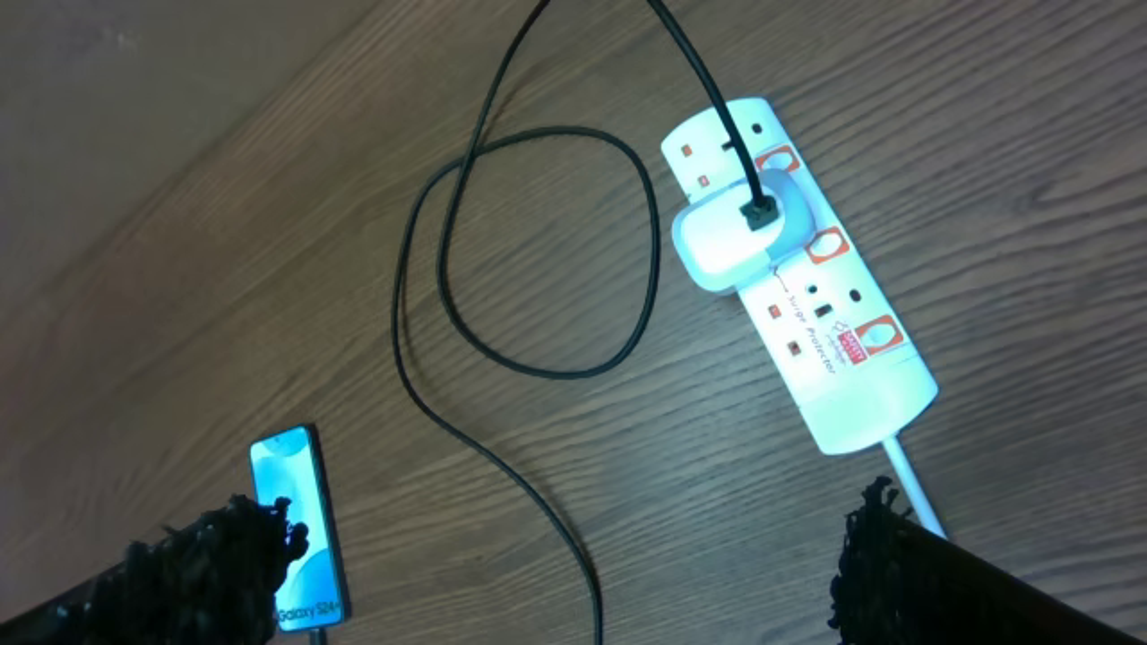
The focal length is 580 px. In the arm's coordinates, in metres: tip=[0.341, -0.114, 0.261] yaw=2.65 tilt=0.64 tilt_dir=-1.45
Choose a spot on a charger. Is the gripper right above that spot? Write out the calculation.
Charger: at (538, 371)
Spot straight below the gripper: (748, 414)
Offset right in the image ≈ -0.140 m
Offset up in the image ≈ 0.024 m
Image right, in the arm's axes = (cos(yaw), sin(yaw)) = (cos(2.65), sin(2.65)) = (-0.882, 0.472)
Image up, in the arm's axes = (-sin(yaw), cos(yaw)) = (-0.472, -0.882)
Move = offset right · image right + offset up · image up = -0.140 · (-0.882, 0.472) + 0.024 · (-0.472, -0.882) = (0.112, -0.087) m
New position = tip + move = (0.341, -0.114) + (0.112, -0.087) = (0.453, -0.201) m
Length of the move = √(0.112² + (-0.087)²) = 0.142 m
Lined up (within 0.02 m)? 0.142 ≥ 0.02, so no
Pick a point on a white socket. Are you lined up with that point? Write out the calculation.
White socket: at (825, 350)
Spot straight below the gripper: (748, 414)
Offset right in the image ≈ 0.042 m
Offset up in the image ≈ 0.037 m
Image right, in the arm's axes = (cos(yaw), sin(yaw)) = (cos(2.65), sin(2.65)) = (-0.882, 0.472)
Image up, in the arm's axes = (-sin(yaw), cos(yaw)) = (-0.472, -0.882)
Move = offset right · image right + offset up · image up = 0.042 · (-0.882, 0.472) + 0.037 · (-0.472, -0.882) = (-0.055, -0.013) m
New position = tip + move = (0.341, -0.114) + (-0.055, -0.013) = (0.286, -0.127) m
Length of the move = √((-0.055)² + (-0.013)²) = 0.057 m
Lined up (within 0.02 m)? 0.057 ≥ 0.02, so no
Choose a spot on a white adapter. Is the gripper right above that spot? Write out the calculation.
White adapter: at (717, 248)
Spot straight below the gripper: (748, 414)
Offset right in the image ≈ -0.008 m
Offset up in the image ≈ 0.090 m
Image right, in the arm's axes = (cos(yaw), sin(yaw)) = (cos(2.65), sin(2.65)) = (-0.882, 0.472)
Image up, in the arm's axes = (-sin(yaw), cos(yaw)) = (-0.472, -0.882)
Move = offset right · image right + offset up · image up = -0.008 · (-0.882, 0.472) + 0.090 · (-0.472, -0.882) = (-0.035, -0.083) m
New position = tip + move = (0.341, -0.114) + (-0.035, -0.083) = (0.306, -0.197) m
Length of the move = √((-0.035)² + (-0.083)²) = 0.090 m
Lined up (within 0.02 m)? 0.090 ≥ 0.02, so no
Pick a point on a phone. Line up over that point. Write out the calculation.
Phone: at (319, 570)
Spot straight below the gripper: (748, 414)
Offset right in the image ≈ -0.329 m
Offset up in the image ≈ -0.136 m
Image right, in the arm's axes = (cos(yaw), sin(yaw)) = (cos(2.65), sin(2.65)) = (-0.882, 0.472)
Image up, in the arm's axes = (-sin(yaw), cos(yaw)) = (-0.472, -0.882)
Move = offset right · image right + offset up · image up = -0.329 · (-0.882, 0.472) + (-0.136) · (-0.472, -0.882) = (0.354, -0.035) m
New position = tip + move = (0.341, -0.114) + (0.354, -0.035) = (0.695, -0.149) m
Length of the move = √(0.354² + (-0.035)²) = 0.356 m
Lined up before the move (within 0.02 m)? 0.356 ≥ 0.02, so no
